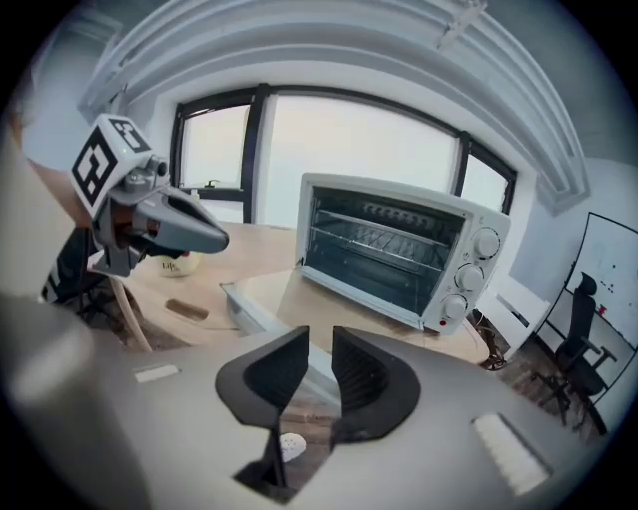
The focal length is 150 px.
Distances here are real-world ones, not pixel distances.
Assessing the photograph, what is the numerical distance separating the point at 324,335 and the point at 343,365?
181mm

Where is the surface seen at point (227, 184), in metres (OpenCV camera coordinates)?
(-0.782, -0.599, 1.101)

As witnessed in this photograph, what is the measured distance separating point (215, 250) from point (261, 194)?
45.84 inches

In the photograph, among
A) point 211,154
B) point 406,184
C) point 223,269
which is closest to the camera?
point 406,184

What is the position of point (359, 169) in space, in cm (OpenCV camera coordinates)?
(31.7, -67.1, 106.4)

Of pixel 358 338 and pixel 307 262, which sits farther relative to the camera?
pixel 307 262

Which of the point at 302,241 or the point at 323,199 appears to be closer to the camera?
the point at 323,199

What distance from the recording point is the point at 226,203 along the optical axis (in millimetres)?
1118

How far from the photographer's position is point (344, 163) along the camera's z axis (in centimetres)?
104.8

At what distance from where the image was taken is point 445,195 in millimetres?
188

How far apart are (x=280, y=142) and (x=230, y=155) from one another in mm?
435

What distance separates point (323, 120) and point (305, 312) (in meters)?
1.293

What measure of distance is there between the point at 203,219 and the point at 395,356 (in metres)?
0.224

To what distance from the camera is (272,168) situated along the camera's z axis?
1.060 metres

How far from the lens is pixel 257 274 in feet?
1.312

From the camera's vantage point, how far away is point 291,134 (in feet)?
3.139

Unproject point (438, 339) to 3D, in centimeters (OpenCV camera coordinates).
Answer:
(26.1, 18.7, 25.4)

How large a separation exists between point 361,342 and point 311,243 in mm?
338

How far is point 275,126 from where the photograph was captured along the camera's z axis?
92.7 cm

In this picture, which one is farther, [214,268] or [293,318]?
[214,268]

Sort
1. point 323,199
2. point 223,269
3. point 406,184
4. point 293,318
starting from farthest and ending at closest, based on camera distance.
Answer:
point 223,269, point 323,199, point 293,318, point 406,184

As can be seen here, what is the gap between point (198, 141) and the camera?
0.940 metres

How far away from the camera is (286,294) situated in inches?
13.74
